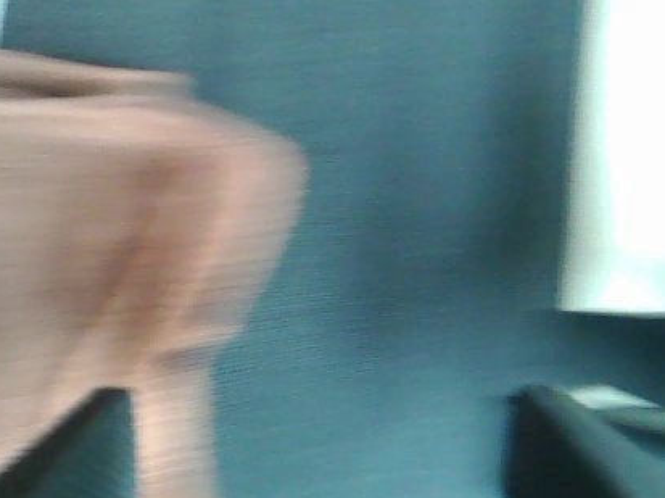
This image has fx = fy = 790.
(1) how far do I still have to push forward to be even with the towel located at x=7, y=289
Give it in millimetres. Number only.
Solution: 56
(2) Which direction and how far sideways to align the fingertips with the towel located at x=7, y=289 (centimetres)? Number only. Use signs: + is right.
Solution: -6.7
